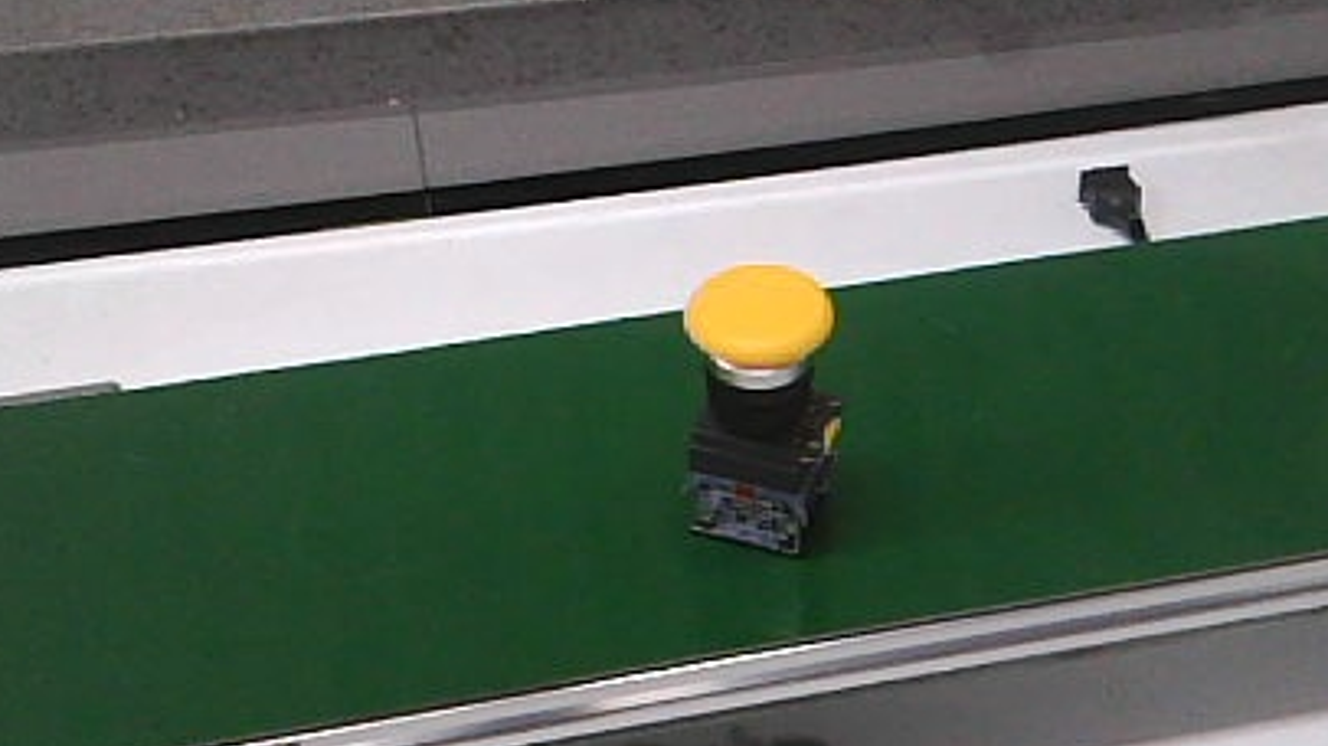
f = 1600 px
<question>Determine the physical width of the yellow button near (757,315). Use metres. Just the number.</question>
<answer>0.04</answer>
